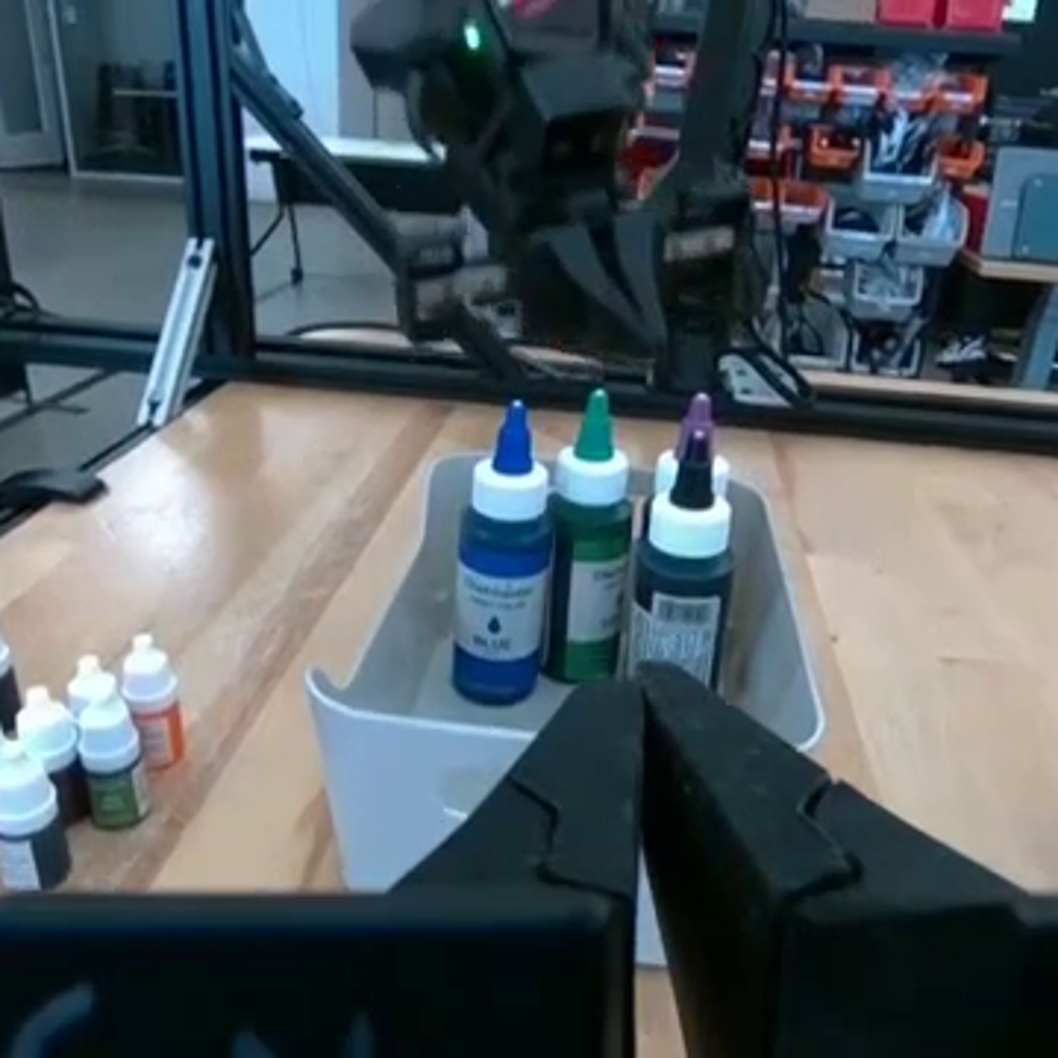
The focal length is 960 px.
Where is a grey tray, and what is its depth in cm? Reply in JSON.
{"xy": [424, 747], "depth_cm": 23.6}
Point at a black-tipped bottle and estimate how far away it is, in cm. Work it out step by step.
Position in the image: (686, 562)
Opposite edges: (642, 550), (733, 561)
Size in pixels = √((733 − 642)² + (561 − 550)²) = 92 px
Actual size ≈ 3.2 cm
Distance from the camera = focal length × actual size ÷ size in pixels = 960 × 3.2 ÷ 92 = 33.4 cm
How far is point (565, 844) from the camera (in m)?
0.064
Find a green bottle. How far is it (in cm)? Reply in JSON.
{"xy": [592, 512], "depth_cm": 36.7}
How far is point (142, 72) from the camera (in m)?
4.677
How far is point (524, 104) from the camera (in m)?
0.430
